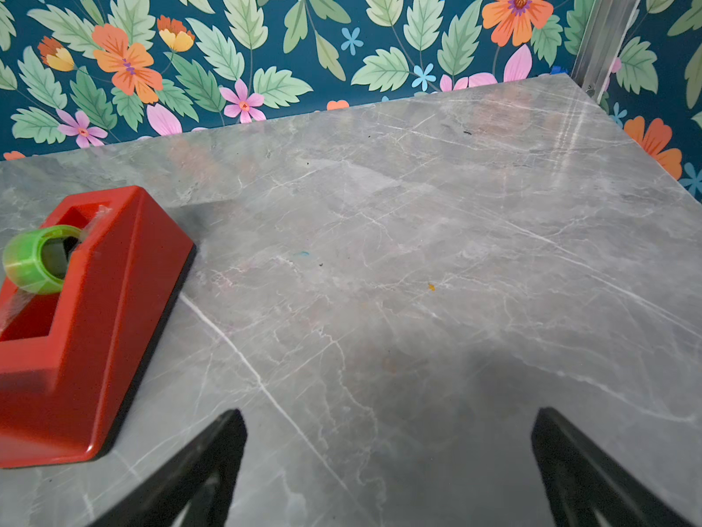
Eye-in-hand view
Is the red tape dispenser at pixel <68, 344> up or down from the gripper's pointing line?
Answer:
down
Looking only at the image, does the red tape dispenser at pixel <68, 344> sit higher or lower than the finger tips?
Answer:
higher
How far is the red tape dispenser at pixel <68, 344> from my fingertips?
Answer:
about 18.2 centimetres
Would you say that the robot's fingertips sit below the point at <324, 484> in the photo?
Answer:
no
